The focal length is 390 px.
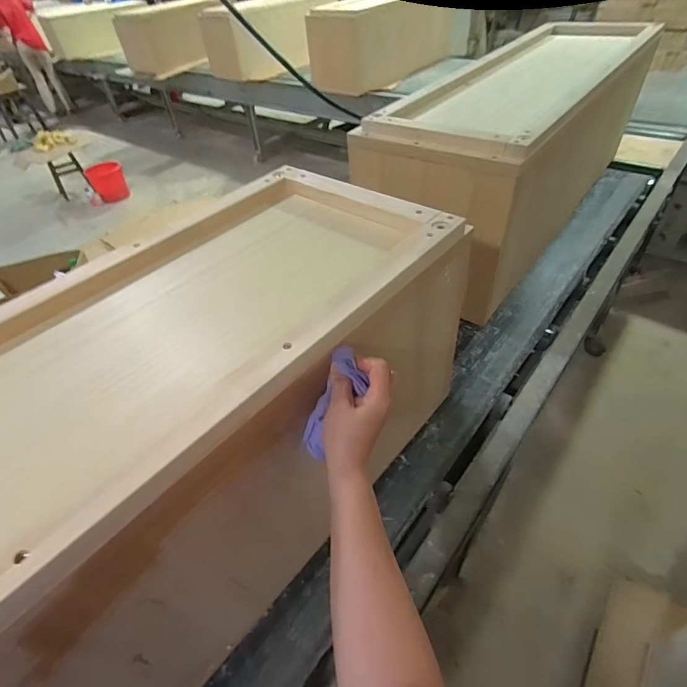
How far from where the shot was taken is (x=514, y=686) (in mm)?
1068

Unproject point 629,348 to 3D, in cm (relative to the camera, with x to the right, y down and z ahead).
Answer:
(127.0, 2.1, 174.9)

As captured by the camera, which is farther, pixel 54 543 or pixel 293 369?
pixel 293 369

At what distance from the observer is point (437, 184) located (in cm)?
83.9

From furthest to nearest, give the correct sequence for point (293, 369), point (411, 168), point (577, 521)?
point (577, 521) → point (411, 168) → point (293, 369)

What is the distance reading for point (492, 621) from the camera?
1177mm

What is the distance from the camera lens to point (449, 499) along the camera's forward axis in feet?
2.376

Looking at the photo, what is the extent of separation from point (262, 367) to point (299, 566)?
40.9 cm

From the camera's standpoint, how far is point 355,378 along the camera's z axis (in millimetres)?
423

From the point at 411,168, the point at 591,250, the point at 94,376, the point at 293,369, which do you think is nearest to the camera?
the point at 293,369

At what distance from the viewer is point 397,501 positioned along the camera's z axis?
70.8 cm

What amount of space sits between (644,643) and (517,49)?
5.512ft

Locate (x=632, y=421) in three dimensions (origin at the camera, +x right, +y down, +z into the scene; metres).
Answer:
(1.136, 0.306, 1.551)

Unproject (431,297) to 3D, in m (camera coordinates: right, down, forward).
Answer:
(0.126, -0.066, 0.563)

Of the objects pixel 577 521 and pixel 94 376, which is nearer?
pixel 94 376

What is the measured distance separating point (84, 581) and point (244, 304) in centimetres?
31.1

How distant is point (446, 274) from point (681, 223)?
75.08 inches

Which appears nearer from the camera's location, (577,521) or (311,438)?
(311,438)

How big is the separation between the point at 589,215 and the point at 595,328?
2.079ft

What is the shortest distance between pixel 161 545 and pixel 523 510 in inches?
54.35

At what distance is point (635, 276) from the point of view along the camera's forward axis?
6.508 feet

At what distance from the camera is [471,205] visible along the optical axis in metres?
0.815

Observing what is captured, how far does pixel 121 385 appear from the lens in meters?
0.422
